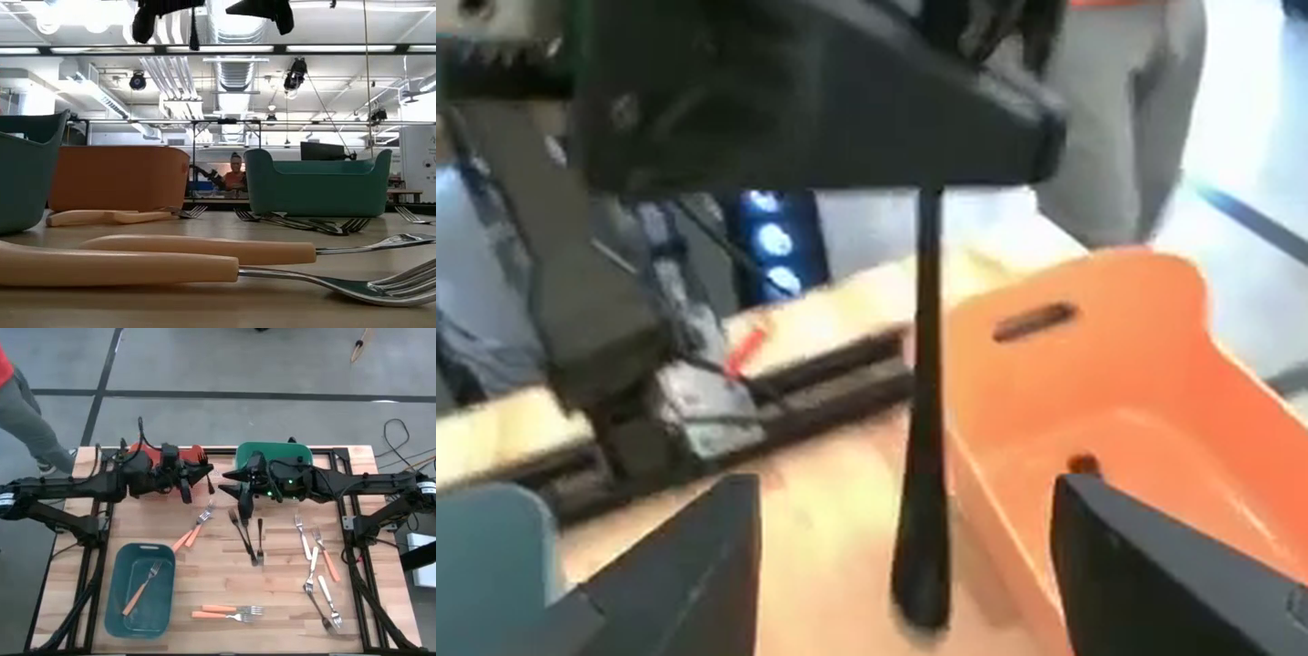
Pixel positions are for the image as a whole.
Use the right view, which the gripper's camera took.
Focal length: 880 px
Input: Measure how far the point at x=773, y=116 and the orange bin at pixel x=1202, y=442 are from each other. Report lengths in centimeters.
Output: Roughly 47.4 centimeters.
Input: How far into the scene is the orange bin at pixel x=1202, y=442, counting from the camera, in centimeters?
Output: Maybe 54.9 centimeters.
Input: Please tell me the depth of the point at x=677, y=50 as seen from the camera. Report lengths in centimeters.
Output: 14.8 centimeters or so.
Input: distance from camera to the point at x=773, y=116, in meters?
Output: Roughly 0.142 meters.
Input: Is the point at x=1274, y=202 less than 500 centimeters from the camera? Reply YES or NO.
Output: YES.
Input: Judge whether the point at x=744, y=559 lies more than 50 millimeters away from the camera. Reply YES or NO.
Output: YES.
